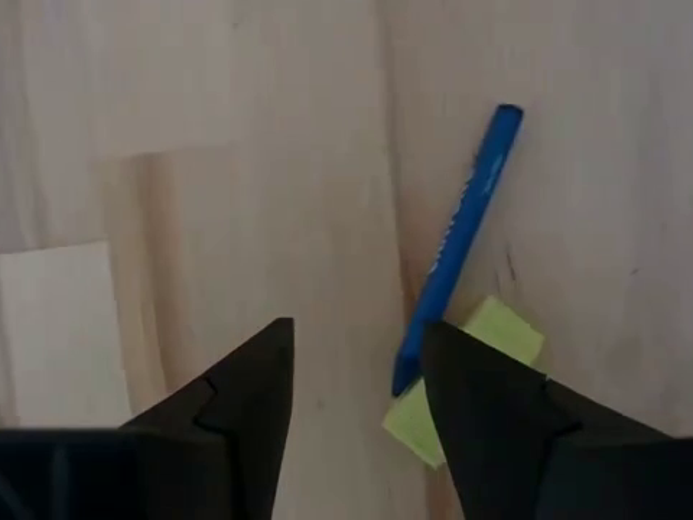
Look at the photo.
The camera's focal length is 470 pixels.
What's the length of the vector from the blue stick at 459,246 to the small yellow eraser at 504,330? Answer: approximately 2.8 cm
What's the length of the vector from the point at 153,253 to the point at 507,454? Answer: approximately 12.0 cm
What's the length of the vector from the point at 467,434 to the point at 44,337? Answer: approximately 14.2 cm
What's the length of the vector from the point at 415,499 to the point at 150,103? Answer: approximately 15.0 cm
the point at 467,434 further from lens than the point at 150,103
True or false? Answer: false
Range to the point at 153,253? Answer: approximately 14.8 cm
